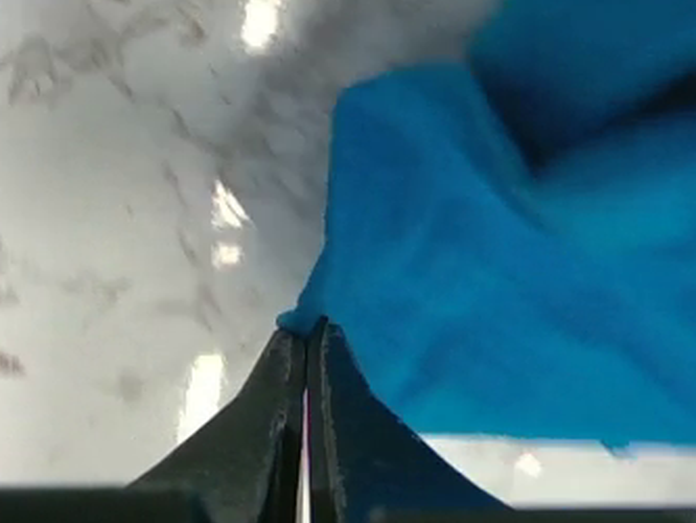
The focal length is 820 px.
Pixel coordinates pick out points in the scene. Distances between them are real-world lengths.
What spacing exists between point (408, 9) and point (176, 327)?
9.1 cm

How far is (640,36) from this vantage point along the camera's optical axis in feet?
0.50

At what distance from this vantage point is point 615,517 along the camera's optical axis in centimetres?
3.4

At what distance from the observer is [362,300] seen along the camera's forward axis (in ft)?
0.51

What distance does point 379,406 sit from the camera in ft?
0.35

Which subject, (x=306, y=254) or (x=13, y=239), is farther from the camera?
(x=306, y=254)

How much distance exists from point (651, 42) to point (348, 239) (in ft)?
0.22

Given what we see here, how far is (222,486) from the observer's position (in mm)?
79

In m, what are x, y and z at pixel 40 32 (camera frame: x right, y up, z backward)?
(-0.056, 0.042, -0.147)

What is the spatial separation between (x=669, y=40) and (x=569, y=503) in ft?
0.65

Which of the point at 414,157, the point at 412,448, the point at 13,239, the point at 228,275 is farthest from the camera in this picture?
the point at 228,275

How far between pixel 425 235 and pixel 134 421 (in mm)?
100

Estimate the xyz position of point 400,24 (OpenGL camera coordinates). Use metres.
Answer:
(0.011, 0.050, -0.170)

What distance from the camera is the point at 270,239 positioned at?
19.0 cm

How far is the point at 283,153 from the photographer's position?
179 millimetres

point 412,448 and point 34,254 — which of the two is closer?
point 412,448

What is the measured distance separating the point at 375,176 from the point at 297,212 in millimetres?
43

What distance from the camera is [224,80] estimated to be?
0.539ft

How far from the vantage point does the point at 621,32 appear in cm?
15.3

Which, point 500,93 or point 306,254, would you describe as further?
point 306,254

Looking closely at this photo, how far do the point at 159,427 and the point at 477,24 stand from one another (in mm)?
127

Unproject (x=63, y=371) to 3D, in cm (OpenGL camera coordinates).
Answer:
(-6.7, -2.6, -19.2)

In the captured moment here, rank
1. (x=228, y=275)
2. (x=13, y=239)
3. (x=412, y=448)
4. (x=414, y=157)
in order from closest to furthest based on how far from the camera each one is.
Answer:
(x=412, y=448) → (x=414, y=157) → (x=13, y=239) → (x=228, y=275)
